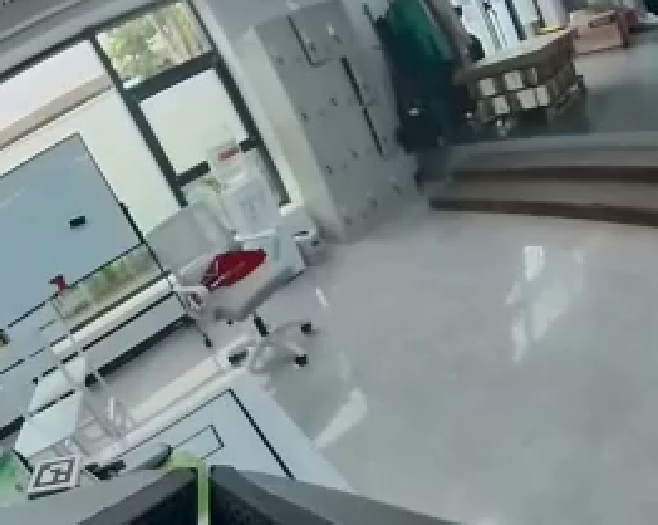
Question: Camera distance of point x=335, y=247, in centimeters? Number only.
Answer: 317

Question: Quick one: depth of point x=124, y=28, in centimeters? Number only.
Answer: 259

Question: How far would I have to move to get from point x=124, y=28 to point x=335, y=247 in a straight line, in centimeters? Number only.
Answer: 256

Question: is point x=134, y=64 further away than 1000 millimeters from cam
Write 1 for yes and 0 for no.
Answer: 1

